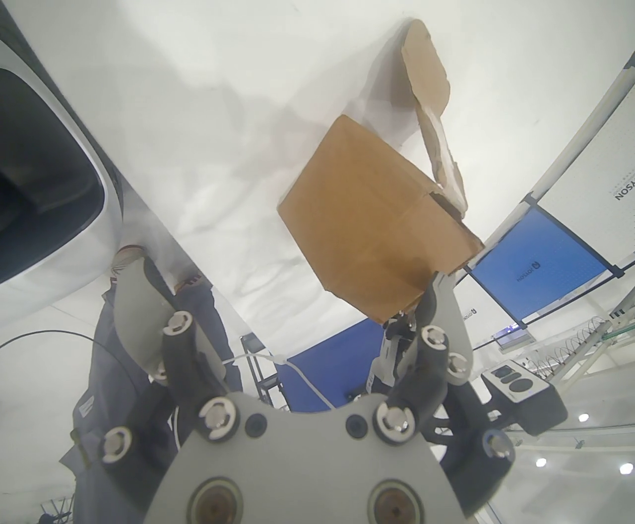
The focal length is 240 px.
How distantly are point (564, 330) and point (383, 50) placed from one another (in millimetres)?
6595

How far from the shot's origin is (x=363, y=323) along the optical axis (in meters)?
0.683

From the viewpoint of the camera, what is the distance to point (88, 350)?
4.187ft

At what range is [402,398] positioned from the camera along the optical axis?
2.62 inches

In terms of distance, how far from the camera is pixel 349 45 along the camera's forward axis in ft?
0.393

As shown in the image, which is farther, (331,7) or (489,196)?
(489,196)

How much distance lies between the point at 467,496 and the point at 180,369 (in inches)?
3.45

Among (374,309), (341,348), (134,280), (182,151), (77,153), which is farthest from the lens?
(341,348)

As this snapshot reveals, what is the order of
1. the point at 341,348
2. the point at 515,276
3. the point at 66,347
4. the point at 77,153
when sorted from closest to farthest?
the point at 77,153, the point at 341,348, the point at 66,347, the point at 515,276

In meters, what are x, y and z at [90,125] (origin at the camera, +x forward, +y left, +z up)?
(0.098, 0.096, 0.060)

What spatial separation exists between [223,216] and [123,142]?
0.071 meters

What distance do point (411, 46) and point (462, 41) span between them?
5.8 cm

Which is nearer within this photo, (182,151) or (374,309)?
(182,151)

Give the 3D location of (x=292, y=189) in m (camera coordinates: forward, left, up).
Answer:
(0.172, 0.012, 0.052)

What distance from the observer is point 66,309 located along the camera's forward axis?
95.4cm

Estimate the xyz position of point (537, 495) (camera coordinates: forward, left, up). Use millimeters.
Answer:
(3652, -4166, -4258)

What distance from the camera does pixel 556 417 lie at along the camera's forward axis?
15.8 centimetres

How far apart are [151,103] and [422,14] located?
0.500 ft

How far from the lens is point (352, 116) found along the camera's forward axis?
0.154 meters

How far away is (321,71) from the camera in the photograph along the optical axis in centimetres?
12.4

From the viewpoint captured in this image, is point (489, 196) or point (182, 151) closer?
point (182, 151)

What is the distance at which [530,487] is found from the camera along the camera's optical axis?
3.873 m

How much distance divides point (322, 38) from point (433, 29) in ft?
0.250
